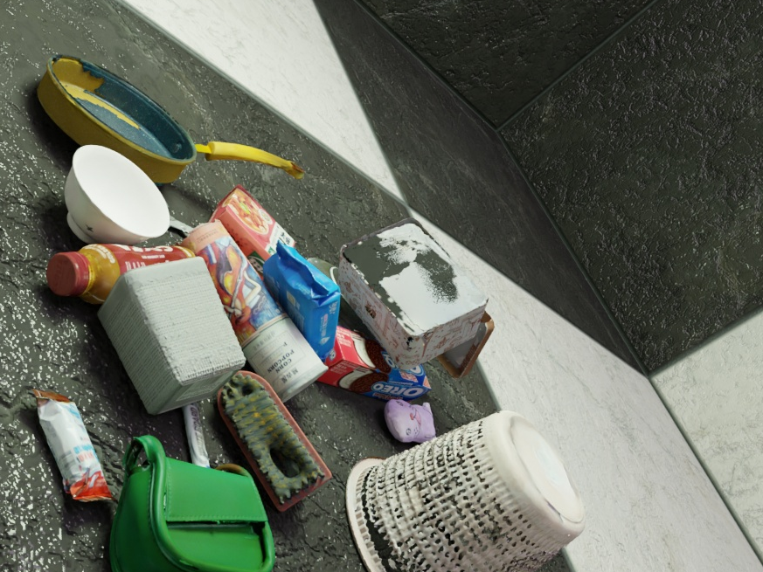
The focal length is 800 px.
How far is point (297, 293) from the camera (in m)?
0.911
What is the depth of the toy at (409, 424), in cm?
108.1
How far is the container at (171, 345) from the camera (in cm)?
74.5
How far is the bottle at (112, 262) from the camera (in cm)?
79.2
